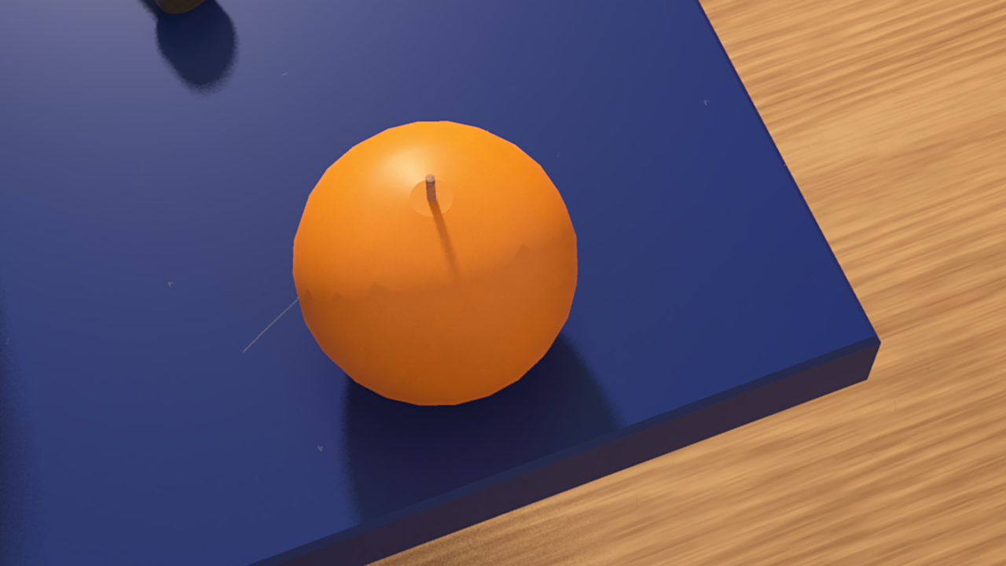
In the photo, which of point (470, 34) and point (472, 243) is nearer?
point (472, 243)

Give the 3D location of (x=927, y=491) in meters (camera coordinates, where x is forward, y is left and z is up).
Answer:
(1.451, -0.305, -0.150)

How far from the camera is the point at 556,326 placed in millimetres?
551

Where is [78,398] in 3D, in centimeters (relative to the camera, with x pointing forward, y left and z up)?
(58.4, 12.3, -3.3)

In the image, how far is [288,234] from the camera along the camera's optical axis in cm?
60.9

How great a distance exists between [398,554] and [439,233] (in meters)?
0.927

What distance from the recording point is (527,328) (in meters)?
0.539

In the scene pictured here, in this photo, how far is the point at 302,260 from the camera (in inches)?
21.50

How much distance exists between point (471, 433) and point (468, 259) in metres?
0.072

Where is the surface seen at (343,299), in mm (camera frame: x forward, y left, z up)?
(533, 42, -4)

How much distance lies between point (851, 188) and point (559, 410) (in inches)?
40.29

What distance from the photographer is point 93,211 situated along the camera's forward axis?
2.011ft

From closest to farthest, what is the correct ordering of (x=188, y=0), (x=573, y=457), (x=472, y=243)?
(x=472, y=243) < (x=573, y=457) < (x=188, y=0)

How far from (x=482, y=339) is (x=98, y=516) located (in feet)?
0.408

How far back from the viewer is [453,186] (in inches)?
20.97

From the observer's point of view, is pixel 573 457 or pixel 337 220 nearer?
pixel 337 220

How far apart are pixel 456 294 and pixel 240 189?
117 mm

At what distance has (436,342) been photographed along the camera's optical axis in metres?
0.530

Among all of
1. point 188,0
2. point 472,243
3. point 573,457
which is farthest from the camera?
point 188,0

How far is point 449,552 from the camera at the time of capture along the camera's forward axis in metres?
1.430

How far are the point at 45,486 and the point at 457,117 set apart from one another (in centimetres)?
16.9

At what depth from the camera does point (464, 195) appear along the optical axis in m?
0.532
